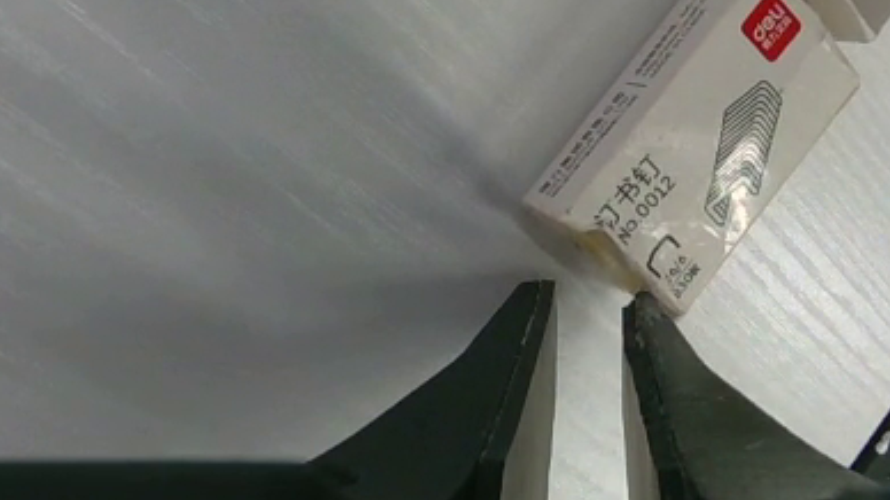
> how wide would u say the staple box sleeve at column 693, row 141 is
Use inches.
Looks like 1.3 inches.
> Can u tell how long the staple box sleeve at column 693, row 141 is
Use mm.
Probably 52 millimeters.
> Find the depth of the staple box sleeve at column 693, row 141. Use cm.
Depth: 13.9 centimeters.
